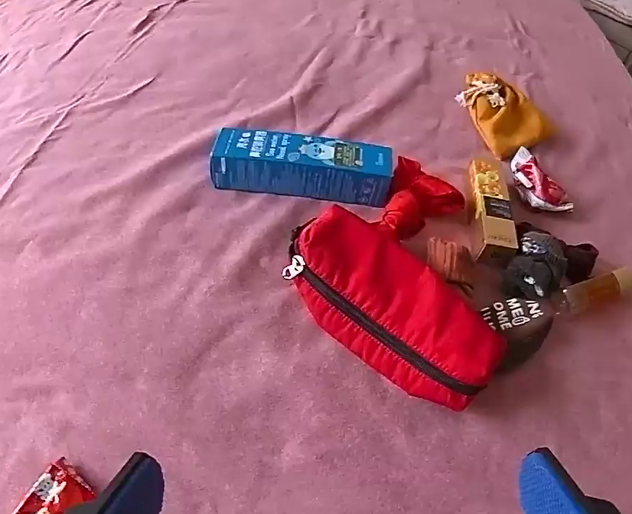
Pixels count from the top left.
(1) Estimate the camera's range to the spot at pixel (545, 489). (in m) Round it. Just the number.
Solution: 0.09
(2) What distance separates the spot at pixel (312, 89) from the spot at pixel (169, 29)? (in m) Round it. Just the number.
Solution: 0.28
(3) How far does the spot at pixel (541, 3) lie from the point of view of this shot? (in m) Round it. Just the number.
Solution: 0.91
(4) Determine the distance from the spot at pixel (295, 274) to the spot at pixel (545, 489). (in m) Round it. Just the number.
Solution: 0.29
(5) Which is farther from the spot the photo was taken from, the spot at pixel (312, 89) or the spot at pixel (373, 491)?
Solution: spot at pixel (312, 89)
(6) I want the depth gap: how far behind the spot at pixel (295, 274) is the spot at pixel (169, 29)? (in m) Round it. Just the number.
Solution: 0.25
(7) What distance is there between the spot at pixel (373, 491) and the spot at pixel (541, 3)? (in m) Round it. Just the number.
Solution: 1.17
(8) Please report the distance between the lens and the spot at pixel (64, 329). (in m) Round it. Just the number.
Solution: 0.34
